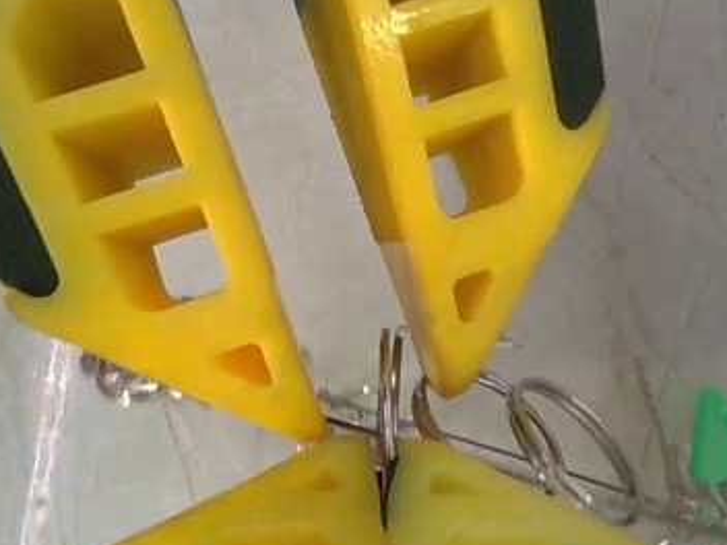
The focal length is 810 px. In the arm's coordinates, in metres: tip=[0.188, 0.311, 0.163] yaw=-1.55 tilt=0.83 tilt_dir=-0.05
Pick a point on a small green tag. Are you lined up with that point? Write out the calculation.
Small green tag: at (717, 438)
Where the gripper would land if lowered straight down: (346, 494)
Gap right in the image ≈ 0.110 m
Gap up in the image ≈ 0.014 m
Image right, in the arm's axes = (cos(yaw), sin(yaw)) = (cos(-1.55), sin(-1.55)) = (0.021, -1.000)
Image up, in the arm's axes = (-sin(yaw), cos(yaw)) = (1.000, 0.021)
Move = gap right · image right + gap up · image up = 0.110 · (0.021, -1.000) + 0.014 · (1.000, 0.021) = (0.016, -0.110) m
New position = tip + move = (0.188, 0.311) + (0.016, -0.110) = (0.204, 0.201) m
Length of the move = √(0.016² + (-0.110)²) = 0.111 m
Lined up (within 0.02 m)? 0.111 ≥ 0.02, so no
